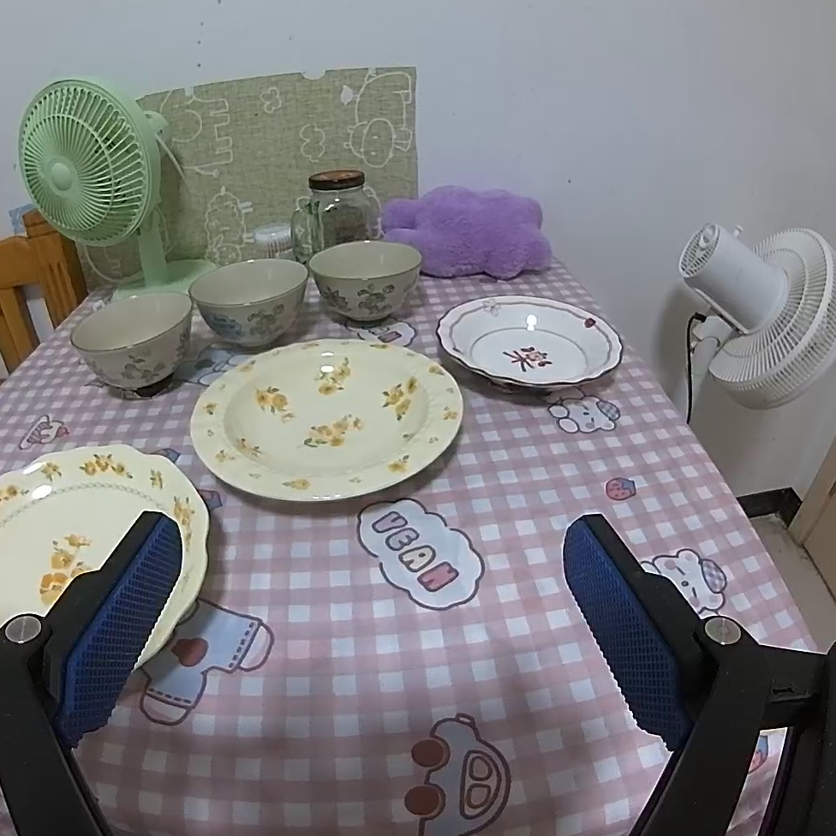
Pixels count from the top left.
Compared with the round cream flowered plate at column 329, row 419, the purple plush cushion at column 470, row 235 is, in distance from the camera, farther.
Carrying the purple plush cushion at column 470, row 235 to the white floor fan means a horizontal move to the right in the frame.
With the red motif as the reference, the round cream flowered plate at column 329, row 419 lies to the left in the picture.
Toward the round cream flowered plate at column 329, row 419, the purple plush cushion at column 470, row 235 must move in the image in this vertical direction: down.
